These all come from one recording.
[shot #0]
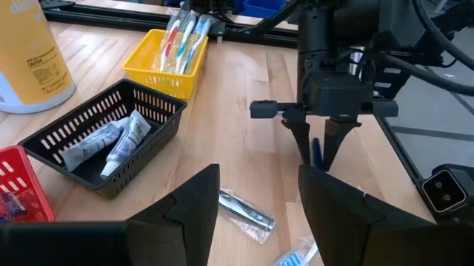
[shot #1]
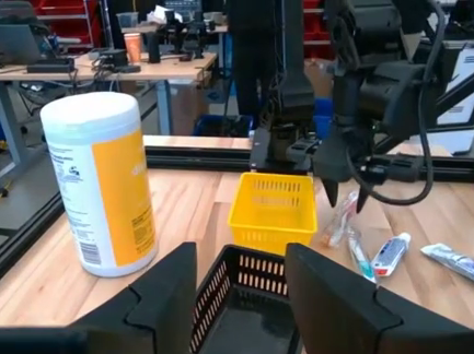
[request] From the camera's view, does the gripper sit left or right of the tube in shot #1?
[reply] Left
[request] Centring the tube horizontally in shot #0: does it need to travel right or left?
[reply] Right
